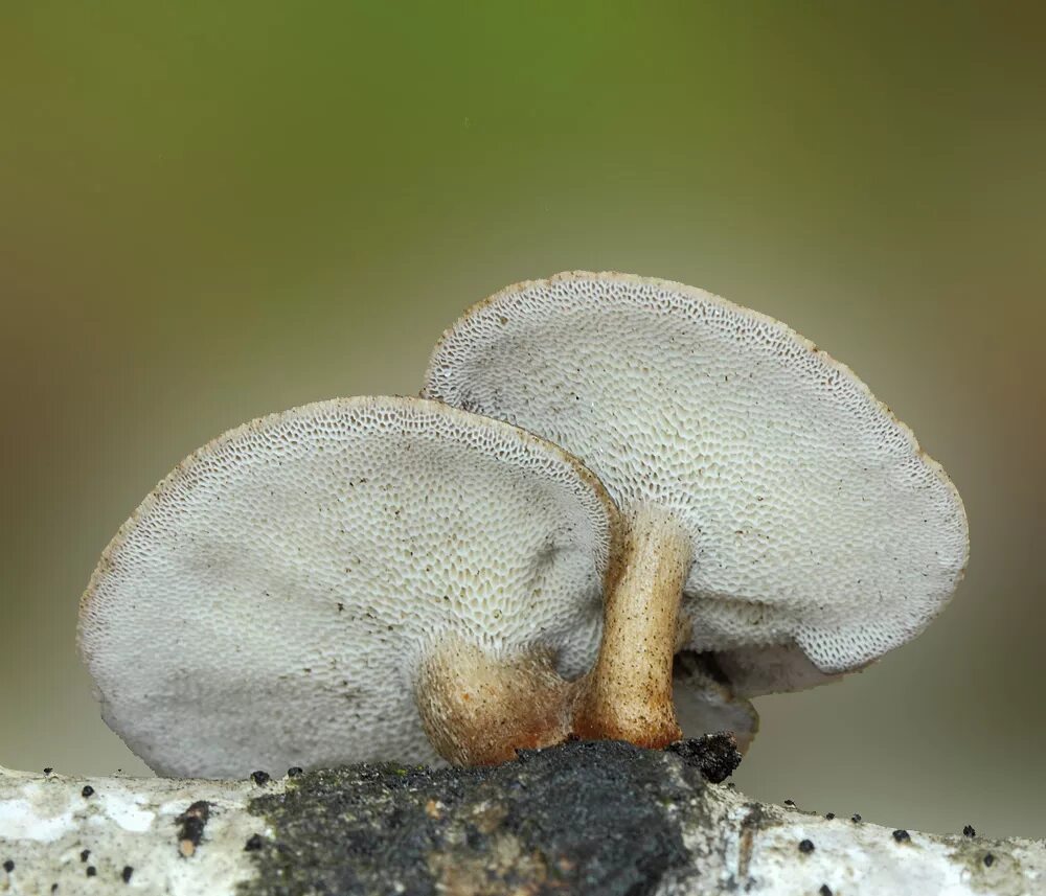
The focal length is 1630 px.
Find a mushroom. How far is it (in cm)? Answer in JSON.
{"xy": [715, 485], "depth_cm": 11.4}
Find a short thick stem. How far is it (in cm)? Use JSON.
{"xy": [638, 638], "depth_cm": 11.3}
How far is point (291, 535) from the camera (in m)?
0.110
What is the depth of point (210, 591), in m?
0.113
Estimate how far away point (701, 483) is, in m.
0.114
